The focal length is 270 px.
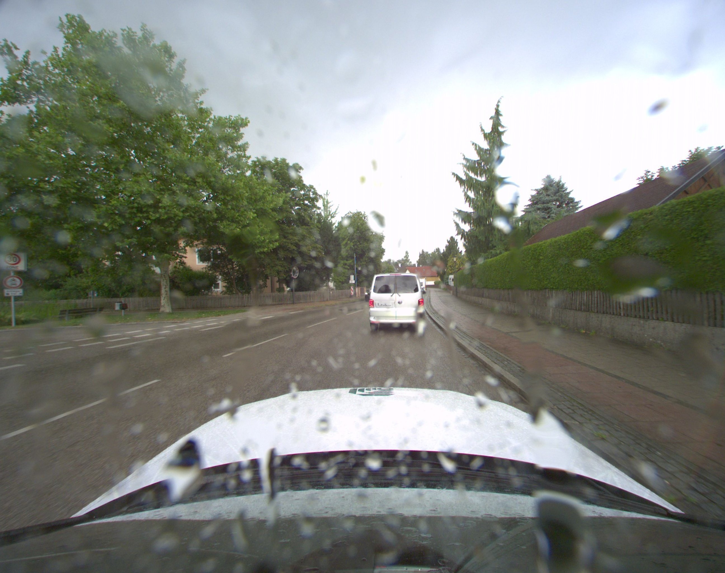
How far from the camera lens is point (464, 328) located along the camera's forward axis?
8.53 m

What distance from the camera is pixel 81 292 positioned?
21283 millimetres

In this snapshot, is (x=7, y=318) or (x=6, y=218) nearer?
(x=6, y=218)

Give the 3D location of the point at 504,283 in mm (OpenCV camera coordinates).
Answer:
(6030, -83, 11984)

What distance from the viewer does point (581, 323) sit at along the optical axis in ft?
23.2

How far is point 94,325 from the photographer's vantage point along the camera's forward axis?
12215 mm

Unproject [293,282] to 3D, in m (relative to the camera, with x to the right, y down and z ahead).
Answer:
(-6.18, -0.18, 22.62)

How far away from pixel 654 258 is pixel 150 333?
46.1 feet

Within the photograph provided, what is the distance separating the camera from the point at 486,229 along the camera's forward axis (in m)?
17.9

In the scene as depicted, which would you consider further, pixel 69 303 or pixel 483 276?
pixel 69 303

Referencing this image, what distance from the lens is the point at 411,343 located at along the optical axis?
8.34 m

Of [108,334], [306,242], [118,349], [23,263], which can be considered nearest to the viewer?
[118,349]

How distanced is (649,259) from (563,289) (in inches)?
114

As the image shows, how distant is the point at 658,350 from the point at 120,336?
14326mm

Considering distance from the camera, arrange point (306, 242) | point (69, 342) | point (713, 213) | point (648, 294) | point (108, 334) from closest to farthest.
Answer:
point (713, 213) → point (648, 294) → point (69, 342) → point (108, 334) → point (306, 242)

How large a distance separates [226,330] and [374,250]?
35.0m

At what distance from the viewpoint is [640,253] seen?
17.4 feet

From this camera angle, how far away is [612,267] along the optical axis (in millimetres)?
6012

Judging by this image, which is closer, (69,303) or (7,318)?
(7,318)

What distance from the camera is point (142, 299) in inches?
814

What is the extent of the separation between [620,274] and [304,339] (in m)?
7.77

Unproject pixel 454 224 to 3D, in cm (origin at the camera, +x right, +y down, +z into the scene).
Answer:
(687, -468, 2132)

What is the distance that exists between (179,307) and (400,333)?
1947 centimetres
